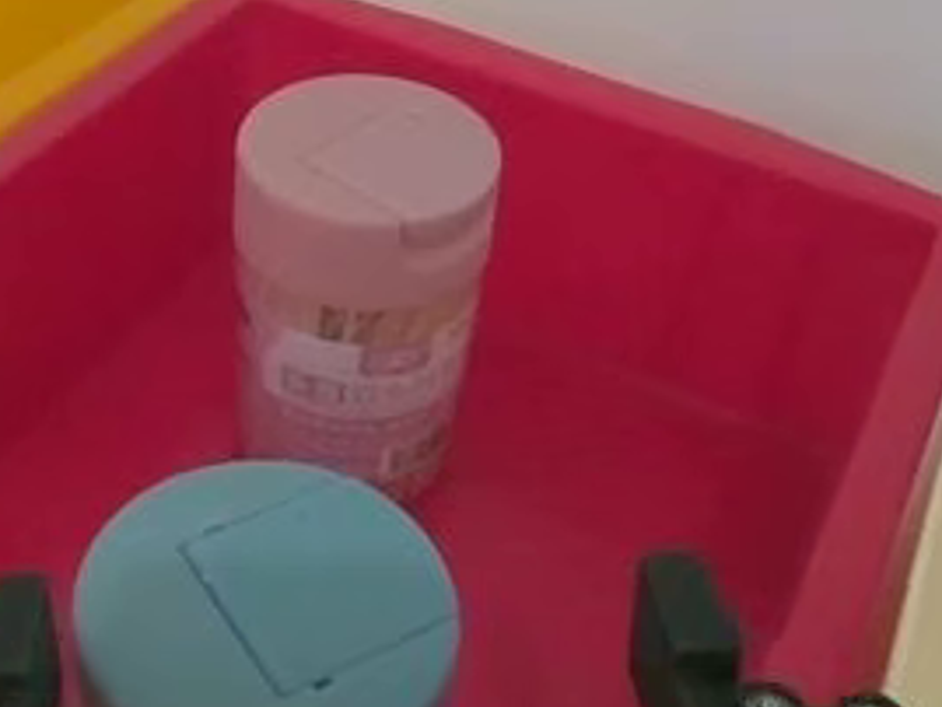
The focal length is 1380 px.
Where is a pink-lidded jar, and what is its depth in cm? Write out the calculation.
Pixel: (365, 173)
Edge pixels: (238, 267), (474, 298)
Span in the image = √((474 − 238)² + (298 − 267)²) = 238 px
Physical span ≈ 4.5 cm
Depth = focal length × physical span / span in the image = 1380 × 4.5 / 238 = 26.1 cm
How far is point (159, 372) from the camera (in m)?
0.326
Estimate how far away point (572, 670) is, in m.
0.270
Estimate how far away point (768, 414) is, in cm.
31.4
